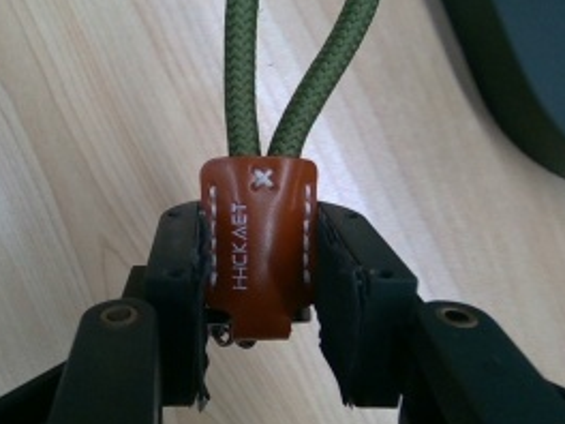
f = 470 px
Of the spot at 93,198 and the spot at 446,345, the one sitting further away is the spot at 93,198.
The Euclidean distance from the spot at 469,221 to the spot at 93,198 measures 6.6 inches.
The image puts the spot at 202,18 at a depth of 7.9 inches.
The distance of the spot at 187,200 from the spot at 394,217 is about 3.6 inches.
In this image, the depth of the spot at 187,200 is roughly 7.8 inches.
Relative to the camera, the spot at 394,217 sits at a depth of 8.4 inches.
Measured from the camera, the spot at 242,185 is 3.5 inches away.
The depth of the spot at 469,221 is 8.7 inches.
